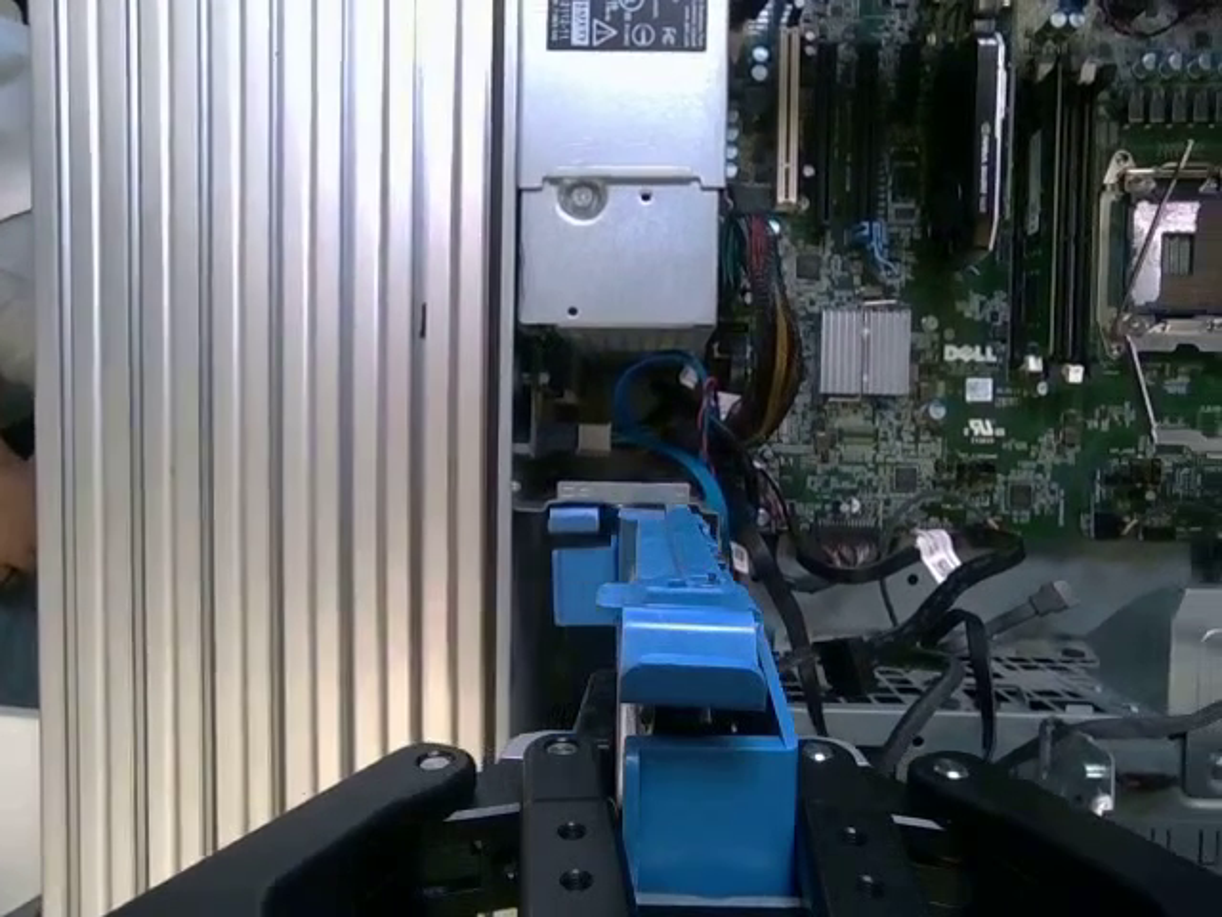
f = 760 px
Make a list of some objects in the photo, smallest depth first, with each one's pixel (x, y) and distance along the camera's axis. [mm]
black cable: [921, 711], 205 mm
black cable: [1007, 551], 245 mm
black cable: [1152, 726], 269 mm
black cable: [795, 367], 306 mm
black cable: [726, 444], 308 mm
blue cable: [627, 428], 316 mm
black cable: [978, 637], 317 mm
blue cable: [873, 237], 362 mm
black cable: [900, 560], 372 mm
green computer motherboard: [1024, 407], 376 mm
black cable: [1014, 618], 376 mm
black cable: [888, 532], 380 mm

